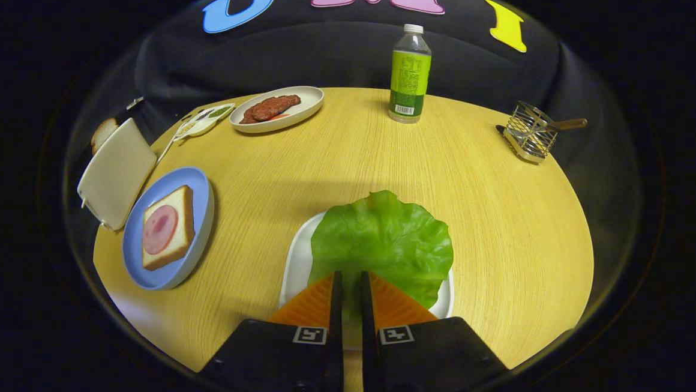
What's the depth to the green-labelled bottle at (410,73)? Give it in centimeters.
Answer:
22.2 cm
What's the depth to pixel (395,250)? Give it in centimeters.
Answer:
14.1 cm
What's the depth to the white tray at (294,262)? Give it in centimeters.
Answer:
15.9 cm
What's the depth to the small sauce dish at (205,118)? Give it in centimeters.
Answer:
38.6 cm
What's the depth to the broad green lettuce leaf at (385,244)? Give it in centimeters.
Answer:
14.4 cm
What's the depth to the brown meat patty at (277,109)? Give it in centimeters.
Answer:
34.3 cm
